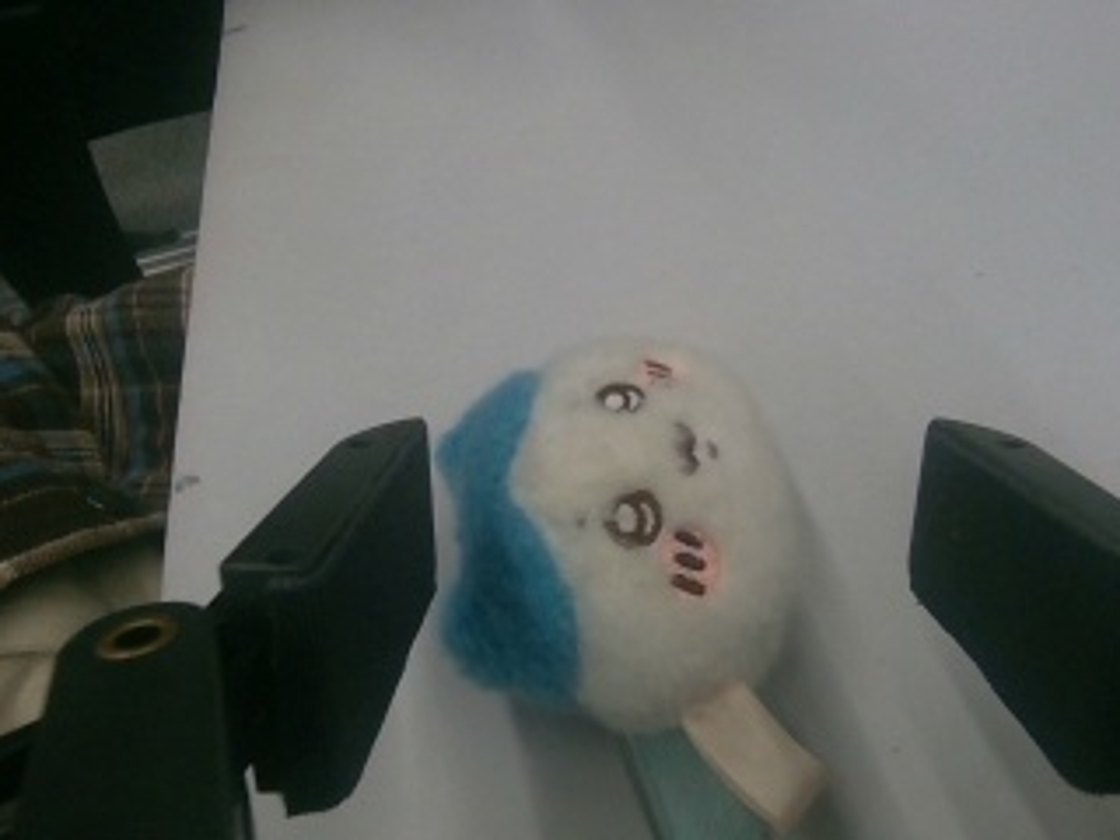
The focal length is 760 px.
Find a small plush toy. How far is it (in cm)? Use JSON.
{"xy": [631, 533], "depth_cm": 10.5}
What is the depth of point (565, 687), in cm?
10.4
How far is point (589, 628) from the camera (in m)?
0.10
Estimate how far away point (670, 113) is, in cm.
21.5
